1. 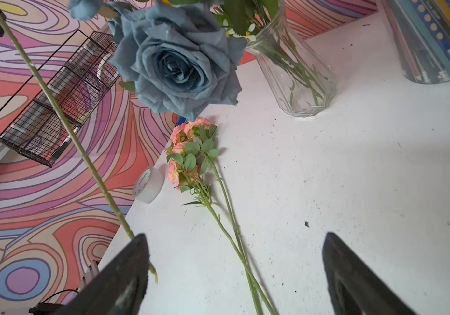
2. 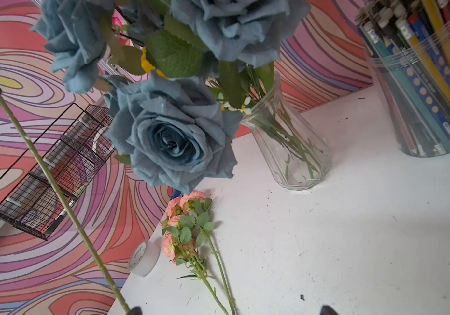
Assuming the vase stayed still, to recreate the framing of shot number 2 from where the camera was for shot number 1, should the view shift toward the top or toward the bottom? toward the top
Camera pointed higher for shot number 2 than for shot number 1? yes
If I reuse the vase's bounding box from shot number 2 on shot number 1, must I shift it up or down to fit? up
